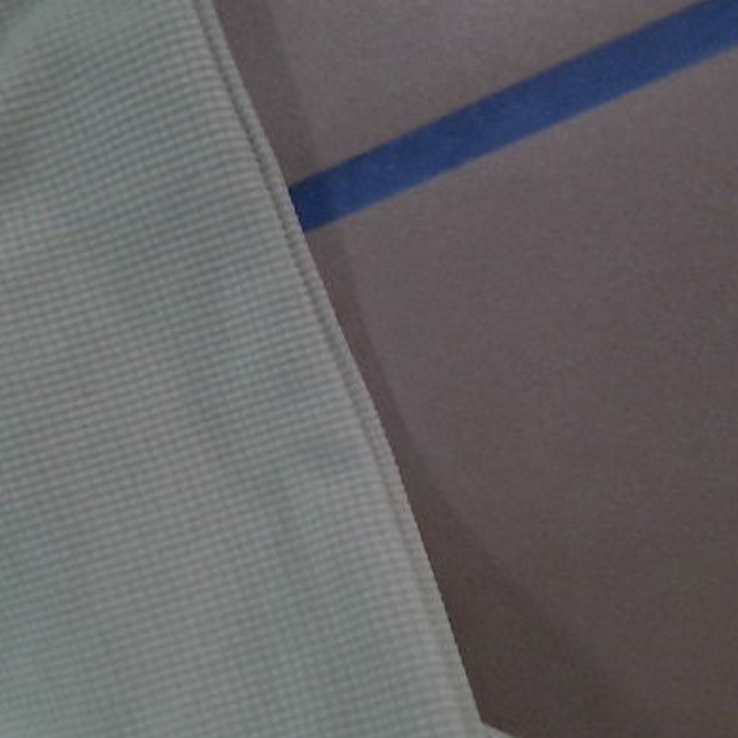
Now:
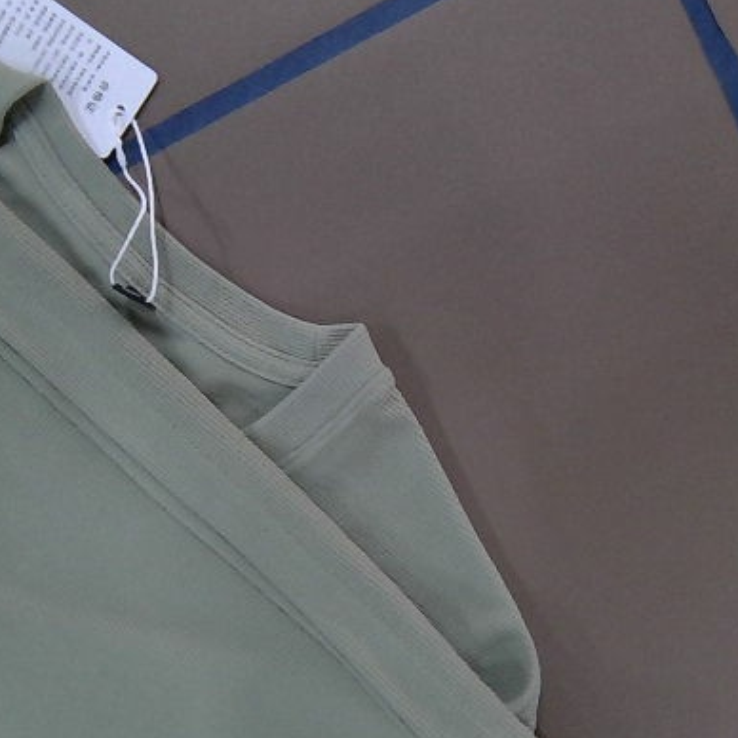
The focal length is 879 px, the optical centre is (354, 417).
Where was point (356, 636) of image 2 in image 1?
out of view
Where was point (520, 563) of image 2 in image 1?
out of view
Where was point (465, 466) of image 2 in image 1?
out of view
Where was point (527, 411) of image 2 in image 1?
out of view
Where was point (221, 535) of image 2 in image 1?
out of view
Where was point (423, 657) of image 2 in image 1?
out of view
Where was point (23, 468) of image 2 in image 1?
out of view
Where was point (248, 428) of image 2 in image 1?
out of view
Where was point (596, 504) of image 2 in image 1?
out of view
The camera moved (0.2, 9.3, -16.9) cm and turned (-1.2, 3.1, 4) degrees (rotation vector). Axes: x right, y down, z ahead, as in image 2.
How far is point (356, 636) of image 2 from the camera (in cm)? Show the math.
In image 1: out of view, so can't triangulate
Depth by eye ≈ 34.6 cm
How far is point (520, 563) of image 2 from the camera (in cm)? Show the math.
In image 1: out of view, so can't triangulate
Depth by eye ≈ 33.9 cm
